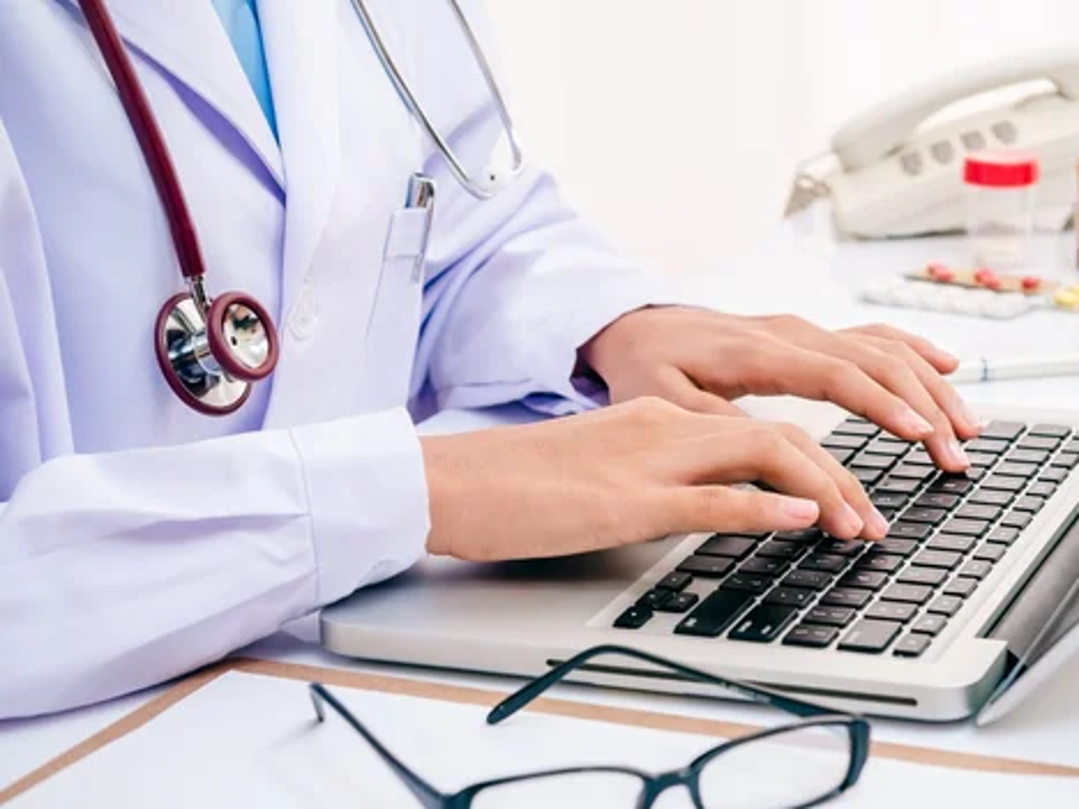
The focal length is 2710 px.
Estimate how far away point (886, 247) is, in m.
1.524
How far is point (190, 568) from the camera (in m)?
0.937
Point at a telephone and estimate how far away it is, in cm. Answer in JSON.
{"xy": [1043, 123], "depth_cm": 151.7}
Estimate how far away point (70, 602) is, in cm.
92.3
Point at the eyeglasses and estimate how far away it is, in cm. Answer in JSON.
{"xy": [628, 789], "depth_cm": 85.3}
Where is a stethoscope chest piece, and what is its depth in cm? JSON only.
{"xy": [215, 349], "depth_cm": 101.1}
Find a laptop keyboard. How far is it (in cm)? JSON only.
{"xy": [881, 570], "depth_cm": 95.7}
